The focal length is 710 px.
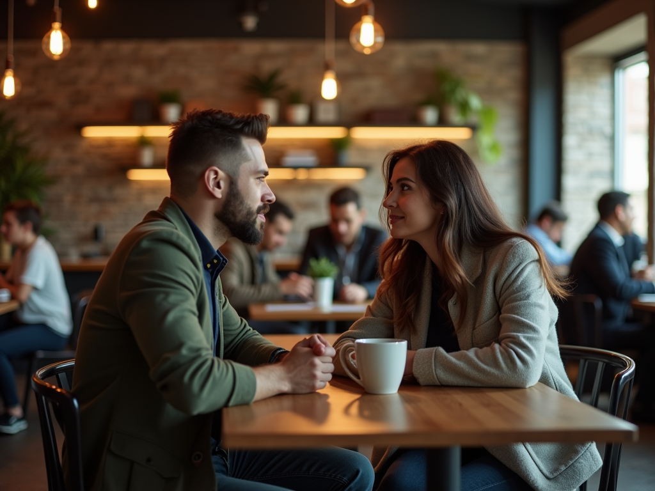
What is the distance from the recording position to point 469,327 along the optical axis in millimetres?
1723

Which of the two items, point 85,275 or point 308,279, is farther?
point 85,275

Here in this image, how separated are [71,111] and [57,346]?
3648 mm

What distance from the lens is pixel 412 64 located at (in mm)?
7129

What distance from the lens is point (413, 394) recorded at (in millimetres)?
1463

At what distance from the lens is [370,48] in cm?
351

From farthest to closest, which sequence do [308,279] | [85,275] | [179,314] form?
[85,275]
[308,279]
[179,314]

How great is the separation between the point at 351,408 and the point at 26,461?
2606mm

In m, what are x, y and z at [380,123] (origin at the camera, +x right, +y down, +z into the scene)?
(0.52, -1.19, 6.89)

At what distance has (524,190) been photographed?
7.25 meters

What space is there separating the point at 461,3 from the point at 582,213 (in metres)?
2.43

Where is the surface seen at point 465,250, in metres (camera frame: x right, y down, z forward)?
(0.35, 0.01, 1.80)

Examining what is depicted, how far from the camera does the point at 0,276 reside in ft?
15.4

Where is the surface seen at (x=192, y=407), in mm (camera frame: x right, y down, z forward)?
(-243, 292, 1270)

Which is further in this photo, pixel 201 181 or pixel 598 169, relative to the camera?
pixel 598 169

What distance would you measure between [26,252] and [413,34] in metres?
4.48

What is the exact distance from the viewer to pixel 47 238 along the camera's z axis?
7.02 meters

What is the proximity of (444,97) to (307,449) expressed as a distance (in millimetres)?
5713

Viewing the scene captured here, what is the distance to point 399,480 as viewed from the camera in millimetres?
1602

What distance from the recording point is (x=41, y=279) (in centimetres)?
413

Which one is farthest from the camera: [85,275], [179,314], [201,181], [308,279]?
[85,275]

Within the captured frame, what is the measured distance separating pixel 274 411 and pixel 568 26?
6625mm

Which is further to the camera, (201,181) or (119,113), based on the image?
(119,113)
